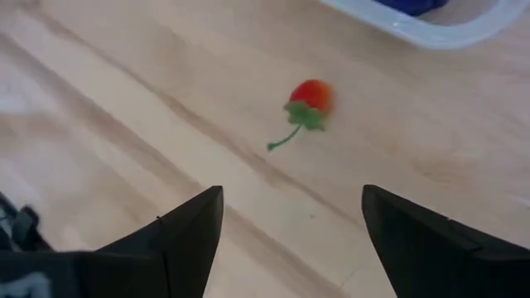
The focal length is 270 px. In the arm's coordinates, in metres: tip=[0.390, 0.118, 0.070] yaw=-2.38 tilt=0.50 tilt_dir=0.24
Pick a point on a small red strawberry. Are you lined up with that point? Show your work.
Small red strawberry: pixel (308, 106)
Spot straight below the gripper: (329, 167)
Offset right in the picture ≈ -0.009 m
Offset up in the picture ≈ 0.039 m
Picture right, in the arm's axes = (cos(yaw), sin(yaw)) = (cos(-2.38), sin(-2.38)) = (-0.724, -0.690)
Picture up, in the arm's axes = (-sin(yaw), cos(yaw)) = (0.690, -0.724)
Move = offset right * picture right + offset up * picture up = -0.009 * (-0.724, -0.690) + 0.039 * (0.690, -0.724) = (0.033, -0.022) m
Goal = tip + move = (0.390, 0.118) + (0.033, -0.022) = (0.423, 0.096) m
Length of the move = sqrt(0.033^2 + (-0.022)^2) = 0.040 m
Lined up (within 0.02 m)? 0.040 >= 0.02, so no
